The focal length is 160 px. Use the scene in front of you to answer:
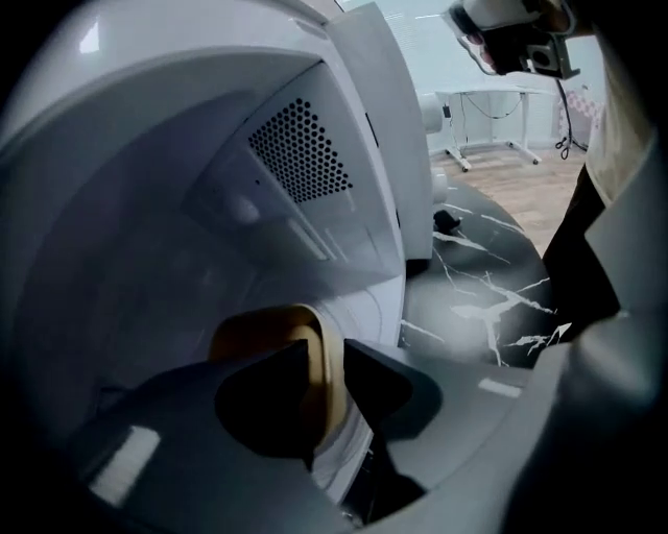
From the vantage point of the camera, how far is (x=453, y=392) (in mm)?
108

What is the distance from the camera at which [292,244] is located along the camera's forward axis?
0.16m

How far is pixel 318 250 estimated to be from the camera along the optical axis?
0.15 m

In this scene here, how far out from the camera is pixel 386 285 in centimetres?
15.8

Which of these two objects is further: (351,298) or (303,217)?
(351,298)

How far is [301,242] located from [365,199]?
7.9cm

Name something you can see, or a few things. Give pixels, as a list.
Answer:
- tan container (275, 328)

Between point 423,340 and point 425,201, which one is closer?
point 425,201

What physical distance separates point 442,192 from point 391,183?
0.214 ft

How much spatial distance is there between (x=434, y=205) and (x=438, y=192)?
0.14 metres

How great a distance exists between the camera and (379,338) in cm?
13.5

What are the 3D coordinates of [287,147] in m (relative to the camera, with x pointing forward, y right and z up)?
(0.074, -0.025, 0.066)

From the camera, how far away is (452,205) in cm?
22.5

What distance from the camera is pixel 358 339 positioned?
0.14 m

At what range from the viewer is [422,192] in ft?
0.37

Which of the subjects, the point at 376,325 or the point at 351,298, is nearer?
the point at 376,325

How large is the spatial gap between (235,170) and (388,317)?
179 millimetres

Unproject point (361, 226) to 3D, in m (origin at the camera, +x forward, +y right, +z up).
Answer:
(0.111, 0.021, 0.028)
